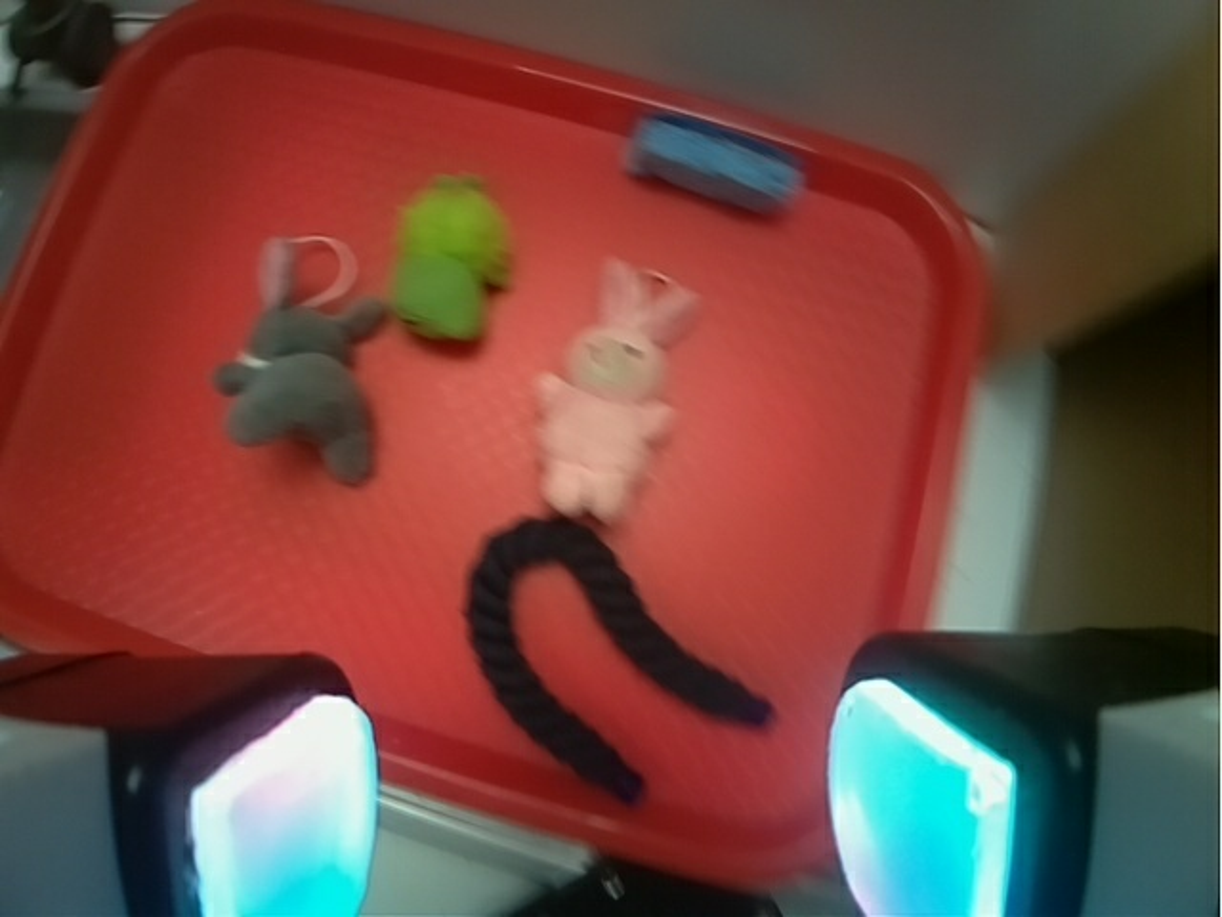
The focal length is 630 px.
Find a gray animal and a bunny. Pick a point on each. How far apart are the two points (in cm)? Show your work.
Gray animal: pixel (291, 386), depth: about 21.7 cm
Bunny: pixel (604, 415), depth: about 23.3 cm
Gap across the image: about 11.0 cm
Depth gap = 23.3 - 21.7 = 1.6 cm
Total distance = sqrt(gap across the image^2 + depth gap^2) = sqrt(11.0^2 + 1.6^2) = 11.1 cm
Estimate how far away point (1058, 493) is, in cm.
25.4
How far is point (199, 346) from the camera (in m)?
0.266
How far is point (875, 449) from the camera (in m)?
0.265
